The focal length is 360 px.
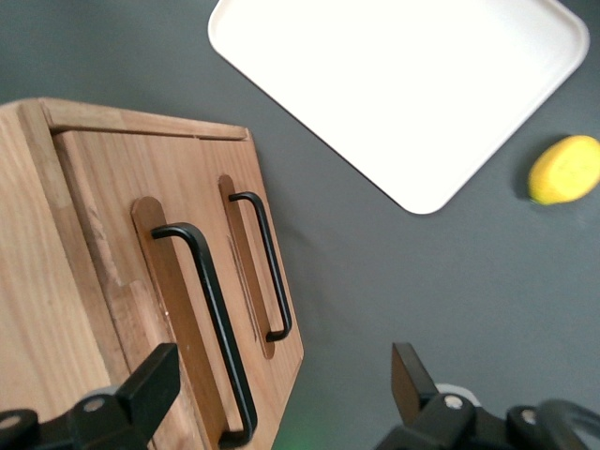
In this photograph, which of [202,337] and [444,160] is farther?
[444,160]

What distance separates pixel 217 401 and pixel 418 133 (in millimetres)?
363

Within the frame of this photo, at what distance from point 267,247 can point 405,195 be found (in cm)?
19.7

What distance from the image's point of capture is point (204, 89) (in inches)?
19.24

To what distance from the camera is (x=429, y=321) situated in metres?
0.496

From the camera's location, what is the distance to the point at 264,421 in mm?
356

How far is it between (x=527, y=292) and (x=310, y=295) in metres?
0.285

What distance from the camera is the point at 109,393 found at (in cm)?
10.6

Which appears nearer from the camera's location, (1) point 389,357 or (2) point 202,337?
(2) point 202,337

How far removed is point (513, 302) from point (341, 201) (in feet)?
0.850

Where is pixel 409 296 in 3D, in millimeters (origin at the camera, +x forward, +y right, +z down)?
(494, 143, 98)

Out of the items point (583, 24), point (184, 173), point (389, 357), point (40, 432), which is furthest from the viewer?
point (389, 357)

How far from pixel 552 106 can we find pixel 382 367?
1.319ft

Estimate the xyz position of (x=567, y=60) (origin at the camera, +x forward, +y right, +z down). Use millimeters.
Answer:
(394, 290, -182)

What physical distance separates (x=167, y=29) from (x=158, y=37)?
0.052 feet

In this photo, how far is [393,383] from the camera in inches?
5.24

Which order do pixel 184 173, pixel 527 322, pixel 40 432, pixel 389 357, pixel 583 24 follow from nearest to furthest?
pixel 40 432
pixel 184 173
pixel 583 24
pixel 527 322
pixel 389 357

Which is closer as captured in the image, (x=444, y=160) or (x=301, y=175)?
(x=444, y=160)

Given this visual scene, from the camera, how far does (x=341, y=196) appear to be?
0.483m

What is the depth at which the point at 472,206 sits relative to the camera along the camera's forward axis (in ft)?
1.481

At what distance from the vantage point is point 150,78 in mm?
500

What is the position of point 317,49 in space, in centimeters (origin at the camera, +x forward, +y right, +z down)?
(44.5, 1.6, -21.8)

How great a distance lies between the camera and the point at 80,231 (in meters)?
0.192
